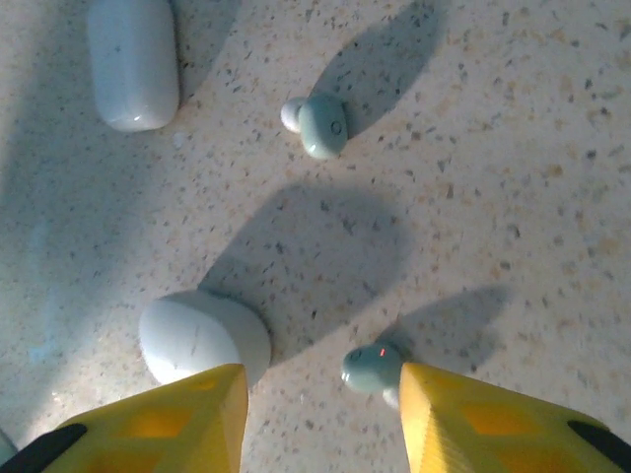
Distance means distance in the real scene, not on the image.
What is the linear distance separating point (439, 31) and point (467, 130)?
0.032 m

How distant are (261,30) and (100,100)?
0.082 meters

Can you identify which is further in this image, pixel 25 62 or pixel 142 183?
pixel 25 62

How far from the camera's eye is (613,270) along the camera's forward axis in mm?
102

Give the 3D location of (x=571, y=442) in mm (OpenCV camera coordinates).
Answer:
(38, 30, 57)

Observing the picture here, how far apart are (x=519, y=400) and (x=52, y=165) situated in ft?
0.876

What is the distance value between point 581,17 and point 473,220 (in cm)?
5.9

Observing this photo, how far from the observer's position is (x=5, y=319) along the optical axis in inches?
11.54

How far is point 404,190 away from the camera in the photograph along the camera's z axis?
12.7 cm

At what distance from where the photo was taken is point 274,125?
15.0cm

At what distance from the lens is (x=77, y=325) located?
24.1cm

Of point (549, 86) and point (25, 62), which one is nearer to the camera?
point (549, 86)

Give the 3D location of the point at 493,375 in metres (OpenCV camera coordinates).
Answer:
(0.056, 0.043, 0.121)

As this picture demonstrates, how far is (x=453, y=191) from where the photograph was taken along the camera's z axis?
12.0cm

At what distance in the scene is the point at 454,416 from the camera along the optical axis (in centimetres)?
6.5

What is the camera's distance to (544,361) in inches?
4.44

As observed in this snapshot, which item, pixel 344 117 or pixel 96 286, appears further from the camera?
pixel 96 286

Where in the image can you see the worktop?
(494, 177)
